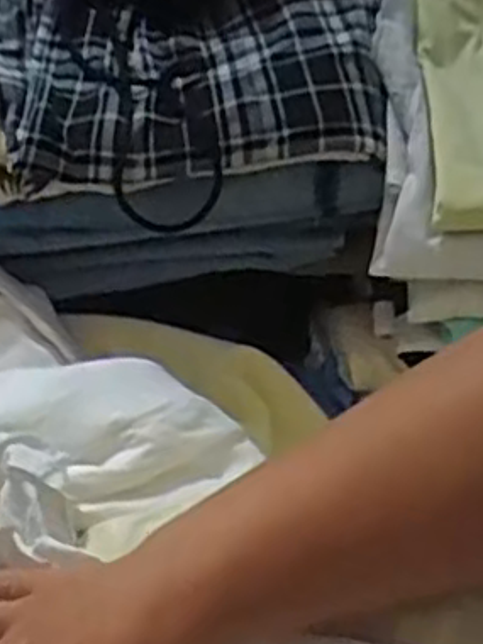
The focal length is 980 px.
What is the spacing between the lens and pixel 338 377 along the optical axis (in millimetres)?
640

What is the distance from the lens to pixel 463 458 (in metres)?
0.33

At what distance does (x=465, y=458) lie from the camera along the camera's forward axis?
0.33 metres

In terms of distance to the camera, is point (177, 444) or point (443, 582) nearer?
point (443, 582)

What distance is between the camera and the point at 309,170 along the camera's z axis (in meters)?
0.56

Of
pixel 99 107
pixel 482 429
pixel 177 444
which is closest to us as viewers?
pixel 482 429

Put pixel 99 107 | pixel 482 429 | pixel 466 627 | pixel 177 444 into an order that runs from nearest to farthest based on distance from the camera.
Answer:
1. pixel 482 429
2. pixel 466 627
3. pixel 177 444
4. pixel 99 107

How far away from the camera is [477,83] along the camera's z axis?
57.8 cm

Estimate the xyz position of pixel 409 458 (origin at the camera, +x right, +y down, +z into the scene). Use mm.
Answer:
(56, 46, 332)

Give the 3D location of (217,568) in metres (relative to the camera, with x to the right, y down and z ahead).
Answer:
(-0.008, 0.087, 0.342)

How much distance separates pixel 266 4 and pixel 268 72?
57 millimetres

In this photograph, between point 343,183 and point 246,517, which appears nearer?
point 246,517

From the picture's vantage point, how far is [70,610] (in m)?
0.38

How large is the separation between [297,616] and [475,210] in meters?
0.27

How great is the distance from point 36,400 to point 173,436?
7.5cm

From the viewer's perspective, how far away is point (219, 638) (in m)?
0.35

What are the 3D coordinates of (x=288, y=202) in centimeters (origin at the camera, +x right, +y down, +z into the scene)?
(2.7, -6.9, 57.6)

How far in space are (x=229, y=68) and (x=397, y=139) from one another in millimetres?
103

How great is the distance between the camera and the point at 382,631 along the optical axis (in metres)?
0.36

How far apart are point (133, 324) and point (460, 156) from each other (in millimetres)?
211

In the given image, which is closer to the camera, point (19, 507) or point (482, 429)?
point (482, 429)

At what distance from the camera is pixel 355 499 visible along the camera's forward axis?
33.5cm

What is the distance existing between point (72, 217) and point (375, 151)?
17.6 centimetres
